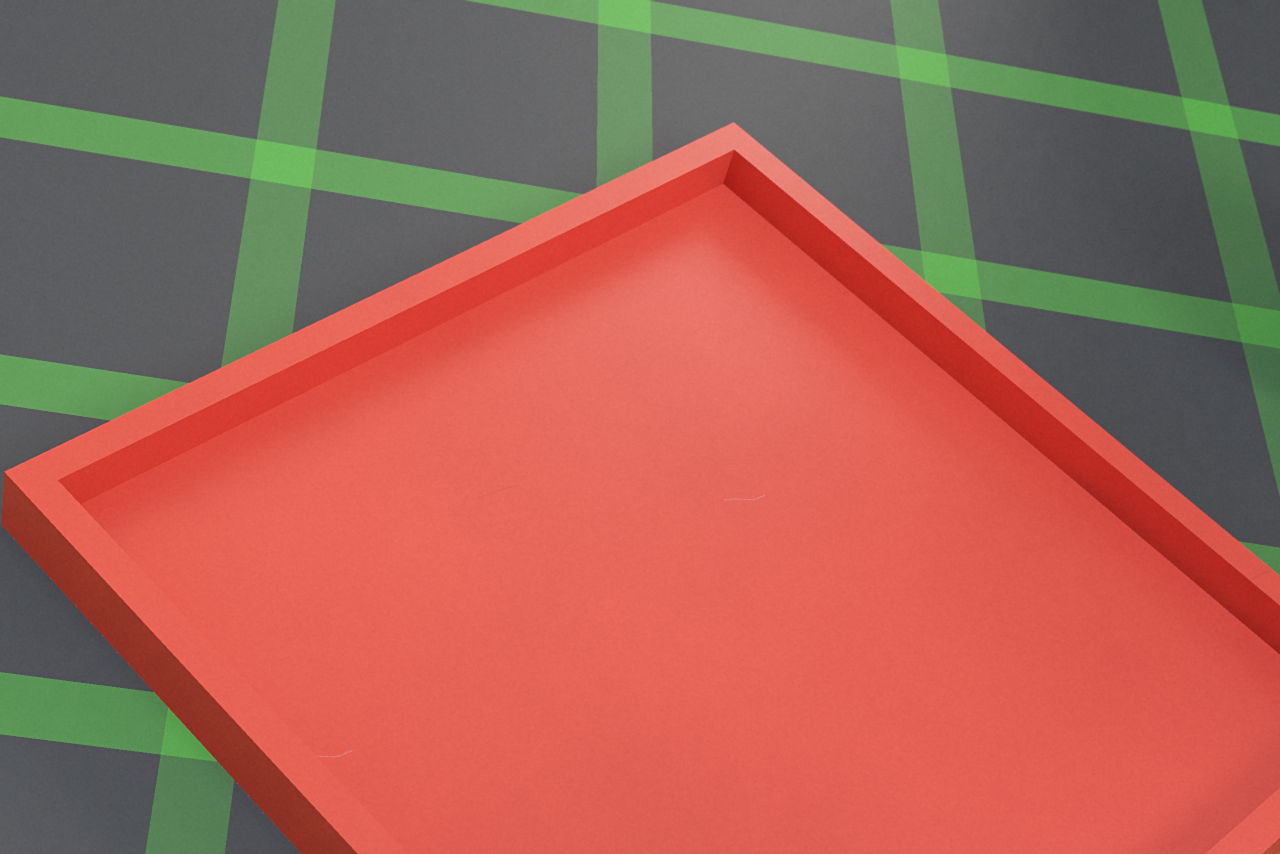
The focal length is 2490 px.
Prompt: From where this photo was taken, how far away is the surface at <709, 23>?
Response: approximately 0.426 m

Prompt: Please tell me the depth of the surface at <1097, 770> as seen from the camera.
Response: approximately 0.328 m

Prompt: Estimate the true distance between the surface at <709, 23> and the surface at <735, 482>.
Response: approximately 0.109 m

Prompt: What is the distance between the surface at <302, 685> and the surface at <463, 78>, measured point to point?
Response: approximately 0.129 m

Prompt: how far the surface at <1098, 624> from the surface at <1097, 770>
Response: approximately 0.026 m

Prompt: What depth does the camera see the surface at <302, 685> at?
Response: approximately 0.308 m

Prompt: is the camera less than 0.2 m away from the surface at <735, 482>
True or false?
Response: false

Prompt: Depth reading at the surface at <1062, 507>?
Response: approximately 0.360 m

